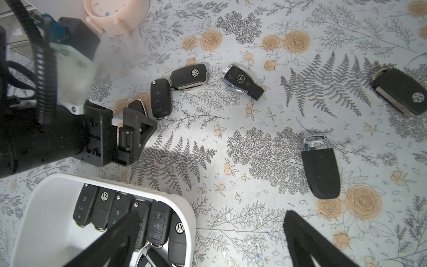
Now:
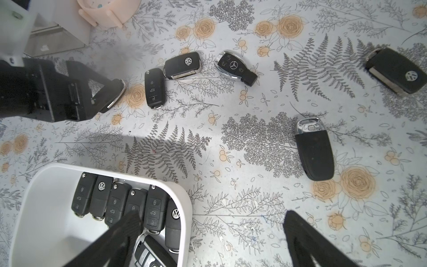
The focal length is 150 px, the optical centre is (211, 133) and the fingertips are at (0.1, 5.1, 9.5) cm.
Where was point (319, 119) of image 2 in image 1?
[325, 136]
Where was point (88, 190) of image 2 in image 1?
[91, 200]
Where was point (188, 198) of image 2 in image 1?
[192, 212]
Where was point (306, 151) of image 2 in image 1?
[312, 168]
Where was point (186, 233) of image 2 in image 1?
[191, 251]
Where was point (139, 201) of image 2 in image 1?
[142, 213]
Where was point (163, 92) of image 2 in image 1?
[168, 103]
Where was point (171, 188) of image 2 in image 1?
[175, 203]
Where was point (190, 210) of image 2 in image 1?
[194, 223]
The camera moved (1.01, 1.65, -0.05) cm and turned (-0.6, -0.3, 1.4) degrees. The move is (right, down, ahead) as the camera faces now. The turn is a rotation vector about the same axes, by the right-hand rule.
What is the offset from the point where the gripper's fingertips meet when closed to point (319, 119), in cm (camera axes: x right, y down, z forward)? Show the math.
Same point in image 1: (325, 136)
Lens distortion: small, but non-square pixels can throw off triangulation
Depth ≈ 20.8 cm
Right of the camera = (x − centre x) × depth ÷ focal length = (319 − 211) × 20.8 ÷ 150 = 15.0 cm
Down from the camera = (y − centre y) × depth ÷ focal length = (119 − 133) × 20.8 ÷ 150 = -1.9 cm
From the fingertips = (right, down, depth) − fingertips = (15.0, -1.9, 20.8) − (0.1, 5.1, 9.5) = (14.9, -7.0, 11.3) cm
Between the fingers? no
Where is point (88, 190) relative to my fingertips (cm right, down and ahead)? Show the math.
Same point in image 1: (91, 200)
Lens distortion: small, but non-square pixels can throw off triangulation
Depth ≈ 24.9 cm
Right of the camera ≈ -20.4 cm
Down from the camera ≈ 8.9 cm
From the fingertips = (right, down, depth) − fingertips = (-20.4, 8.9, 24.9) − (0.1, 5.1, 9.5) = (-20.5, 3.8, 15.4) cm
Between the fingers? no
